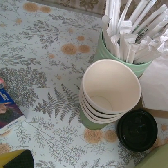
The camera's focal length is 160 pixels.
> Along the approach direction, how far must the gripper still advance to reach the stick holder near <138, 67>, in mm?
Approx. 192 millimetres.
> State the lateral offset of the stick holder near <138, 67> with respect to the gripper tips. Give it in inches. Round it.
2 inches right.
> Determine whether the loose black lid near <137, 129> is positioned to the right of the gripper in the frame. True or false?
True.
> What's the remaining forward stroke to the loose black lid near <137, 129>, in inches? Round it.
Approx. 9 inches.
